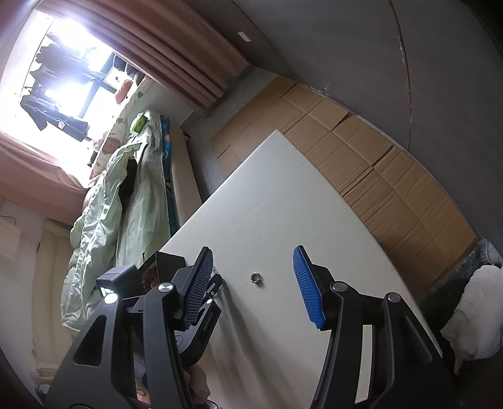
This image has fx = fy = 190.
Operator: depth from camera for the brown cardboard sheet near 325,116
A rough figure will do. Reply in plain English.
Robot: The distance from the camera to the brown cardboard sheet near 325,116 comes out to 790 mm.
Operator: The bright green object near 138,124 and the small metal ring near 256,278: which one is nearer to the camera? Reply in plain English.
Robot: Checking the bright green object near 138,124 against the small metal ring near 256,278, the one with less depth is the small metal ring.
